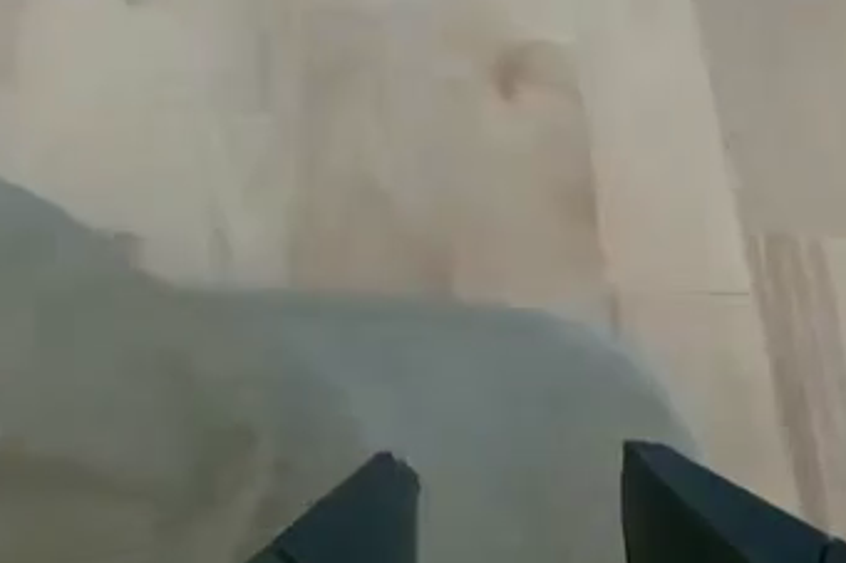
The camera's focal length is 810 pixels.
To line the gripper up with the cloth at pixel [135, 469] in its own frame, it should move 9.1 cm to the left and 5.3 cm down.
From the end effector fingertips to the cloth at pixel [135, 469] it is 13.8 cm.
